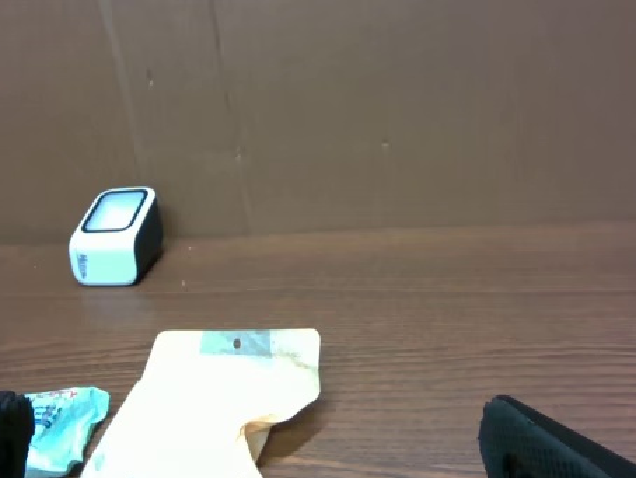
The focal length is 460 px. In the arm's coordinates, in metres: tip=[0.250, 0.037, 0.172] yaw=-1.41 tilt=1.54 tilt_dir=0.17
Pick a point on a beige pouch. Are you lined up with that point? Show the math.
Beige pouch: at (230, 380)
Where the gripper would land if lowered straight down: below the image
Offset right in the image ≈ -0.049 m
Offset up in the image ≈ 0.198 m
Image right, in the arm's axes = (cos(yaw), sin(yaw)) = (cos(-1.41), sin(-1.41)) = (0.160, -0.987)
Image up, in the arm's axes = (-sin(yaw), cos(yaw)) = (0.987, 0.160)
Move = offset right · image right + offset up · image up = -0.049 · (0.160, -0.987) + 0.198 · (0.987, 0.160) = (0.188, 0.080) m
Goal = tip + move = (0.250, 0.037) + (0.188, 0.080) = (0.438, 0.117) m
Length of the move = √(0.188² + 0.080²) = 0.204 m
Lined up (within 0.02 m)? 0.204 ≥ 0.02, so no
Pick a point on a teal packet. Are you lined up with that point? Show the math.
Teal packet: at (67, 408)
Where the gripper would land if lowered straight down: below the image
Offset right in the image ≈ -0.170 m
Offset up in the image ≈ 0.181 m
Image right, in the arm's axes = (cos(yaw), sin(yaw)) = (cos(-1.41), sin(-1.41)) = (0.160, -0.987)
Image up, in the arm's axes = (-sin(yaw), cos(yaw)) = (0.987, 0.160)
Move = offset right · image right + offset up · image up = -0.170 · (0.160, -0.987) + 0.181 · (0.987, 0.160) = (0.151, 0.197) m
Goal = tip + move = (0.250, 0.037) + (0.151, 0.197) = (0.401, 0.234) m
Length of the move = √(0.151² + 0.197²) = 0.248 m
Lined up (within 0.02 m)? 0.248 ≥ 0.02, so no
